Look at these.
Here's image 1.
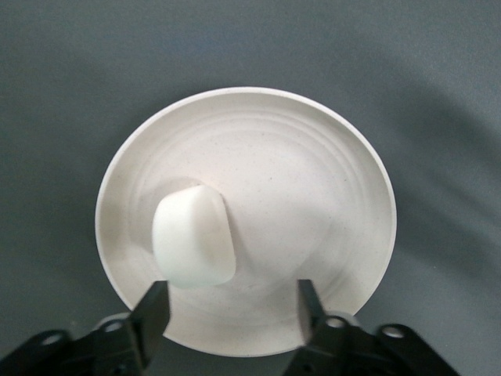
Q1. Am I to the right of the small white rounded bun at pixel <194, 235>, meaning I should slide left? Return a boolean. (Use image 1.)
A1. True

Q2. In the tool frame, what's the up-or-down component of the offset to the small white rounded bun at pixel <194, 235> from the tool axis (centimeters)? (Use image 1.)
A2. Up by 3.4 cm.

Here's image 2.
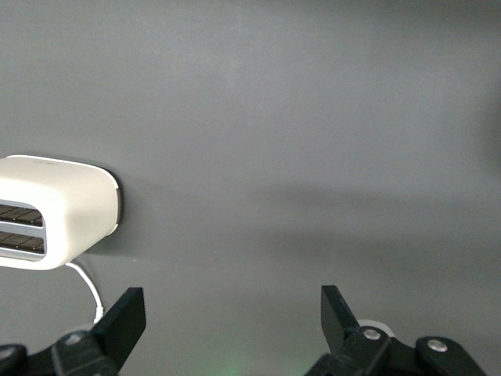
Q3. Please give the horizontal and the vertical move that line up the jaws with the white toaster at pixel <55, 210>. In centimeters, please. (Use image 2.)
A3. Left by 25.8 cm, up by 1.4 cm.

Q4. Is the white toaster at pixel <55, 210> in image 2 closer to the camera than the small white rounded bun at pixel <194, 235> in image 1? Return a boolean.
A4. False

